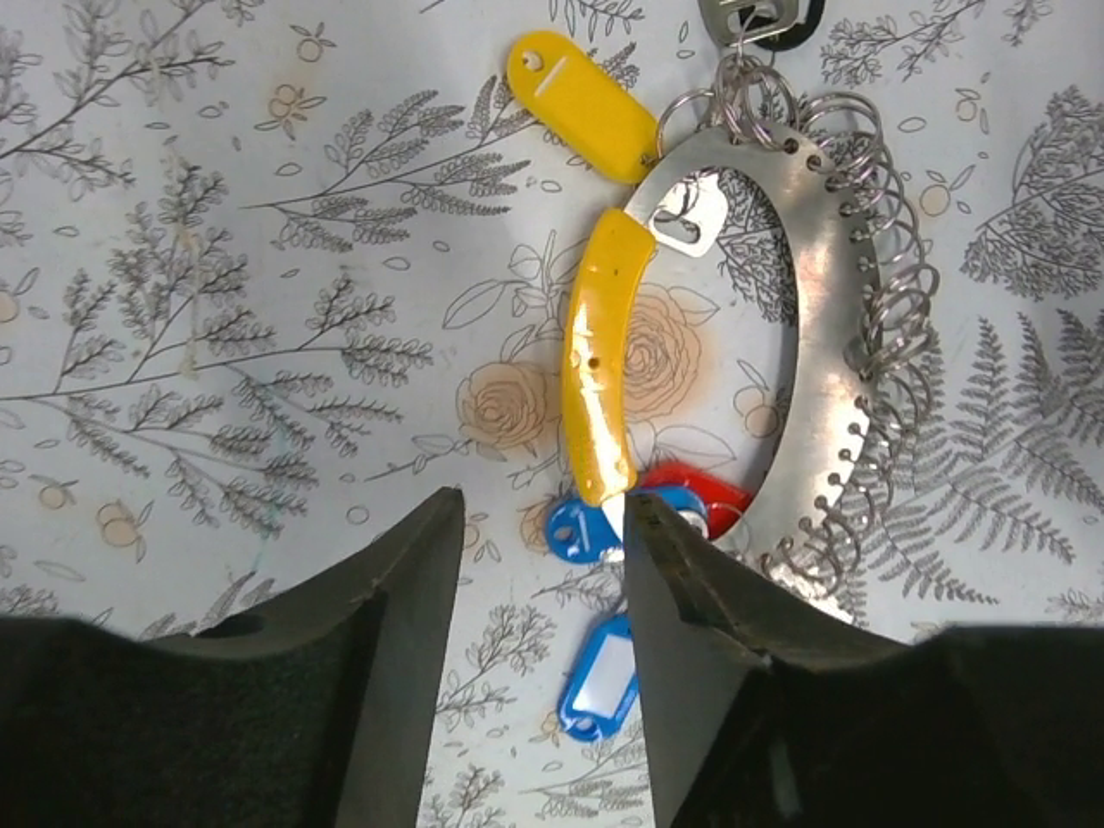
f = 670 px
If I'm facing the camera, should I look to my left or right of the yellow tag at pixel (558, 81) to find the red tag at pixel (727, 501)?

left

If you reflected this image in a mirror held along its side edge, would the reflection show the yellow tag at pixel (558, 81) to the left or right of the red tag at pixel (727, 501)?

right

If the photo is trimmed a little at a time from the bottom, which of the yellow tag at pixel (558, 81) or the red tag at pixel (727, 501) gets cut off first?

the red tag

